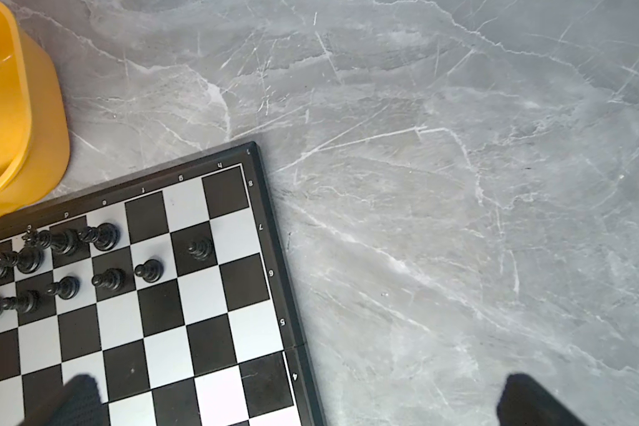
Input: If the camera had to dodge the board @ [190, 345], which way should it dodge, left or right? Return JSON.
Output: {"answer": "right"}
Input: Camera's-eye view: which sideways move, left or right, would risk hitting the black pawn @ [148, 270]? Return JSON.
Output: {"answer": "left"}
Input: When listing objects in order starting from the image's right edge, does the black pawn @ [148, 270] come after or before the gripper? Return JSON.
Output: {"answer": "after"}
